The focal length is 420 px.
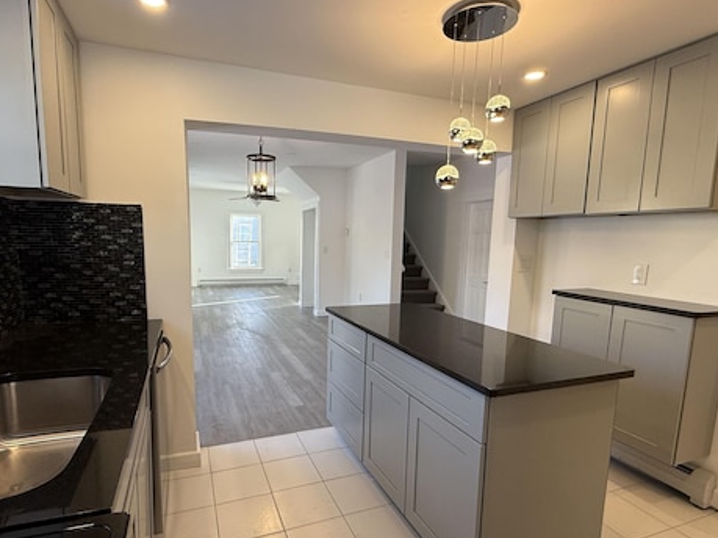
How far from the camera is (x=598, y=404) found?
1.70 m

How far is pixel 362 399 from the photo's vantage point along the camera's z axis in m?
2.48

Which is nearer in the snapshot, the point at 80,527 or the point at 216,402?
the point at 80,527

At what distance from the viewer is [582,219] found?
330cm

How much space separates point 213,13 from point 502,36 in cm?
146

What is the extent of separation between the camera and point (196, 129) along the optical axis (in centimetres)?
258

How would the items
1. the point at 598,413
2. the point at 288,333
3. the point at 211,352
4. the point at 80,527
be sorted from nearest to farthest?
the point at 80,527 < the point at 598,413 < the point at 211,352 < the point at 288,333

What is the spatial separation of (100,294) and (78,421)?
99 cm

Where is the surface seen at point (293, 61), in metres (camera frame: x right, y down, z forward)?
(-0.40, -1.21, 2.51)

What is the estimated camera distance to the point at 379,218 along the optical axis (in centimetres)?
574

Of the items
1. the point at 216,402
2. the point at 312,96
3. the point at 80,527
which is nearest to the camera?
the point at 80,527

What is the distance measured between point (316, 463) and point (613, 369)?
5.95 ft

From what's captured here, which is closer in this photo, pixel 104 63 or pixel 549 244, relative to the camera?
pixel 104 63

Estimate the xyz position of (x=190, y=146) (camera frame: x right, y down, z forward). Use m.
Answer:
(-2.12, -1.51, 5.14)

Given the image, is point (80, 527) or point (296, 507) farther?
point (296, 507)

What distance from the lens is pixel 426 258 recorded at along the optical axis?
23.0ft

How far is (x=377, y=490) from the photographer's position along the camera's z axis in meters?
2.39

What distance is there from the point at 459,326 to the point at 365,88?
1.70 meters

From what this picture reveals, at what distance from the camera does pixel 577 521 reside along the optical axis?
5.69 ft

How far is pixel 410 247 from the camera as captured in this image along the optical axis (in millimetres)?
7297

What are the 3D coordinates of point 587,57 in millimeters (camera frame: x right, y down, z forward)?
(1283, -1192, 2529)

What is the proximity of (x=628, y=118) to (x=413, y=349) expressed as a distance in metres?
2.02

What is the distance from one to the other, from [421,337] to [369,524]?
1010 millimetres
